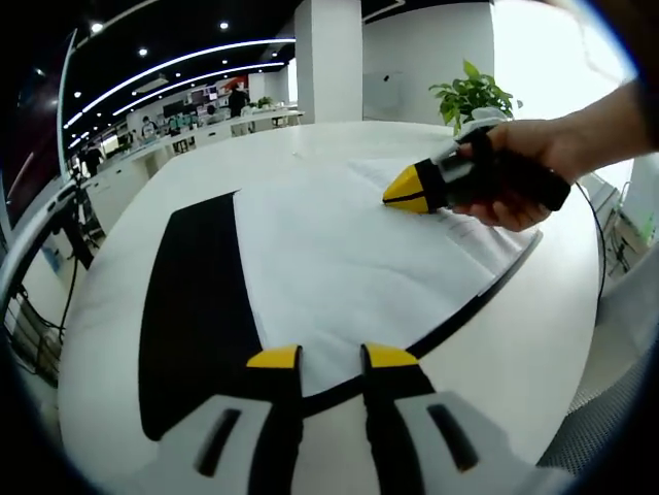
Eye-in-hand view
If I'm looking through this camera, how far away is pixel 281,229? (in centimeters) Roughly 22.1 centimeters.
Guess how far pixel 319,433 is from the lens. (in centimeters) Estimated at 8.3 centimeters.
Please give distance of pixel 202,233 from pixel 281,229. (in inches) Roughly 4.1 inches in a straight line.
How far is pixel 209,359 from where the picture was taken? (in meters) It's about 0.114 meters away.
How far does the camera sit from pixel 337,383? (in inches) Its depth is about 4.1 inches.
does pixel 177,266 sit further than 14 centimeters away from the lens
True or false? true
